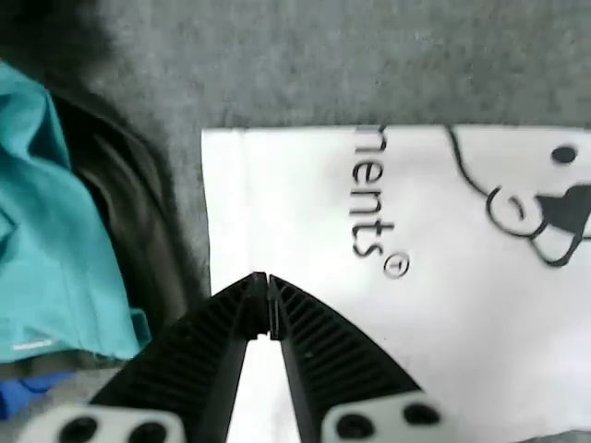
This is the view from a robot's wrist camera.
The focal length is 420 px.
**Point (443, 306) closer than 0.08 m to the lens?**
no

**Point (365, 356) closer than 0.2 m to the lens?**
yes

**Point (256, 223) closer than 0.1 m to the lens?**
no

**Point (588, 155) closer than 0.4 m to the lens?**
yes

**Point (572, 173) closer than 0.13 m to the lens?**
no

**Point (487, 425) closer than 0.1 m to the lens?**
no

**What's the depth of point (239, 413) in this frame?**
about 0.193 m

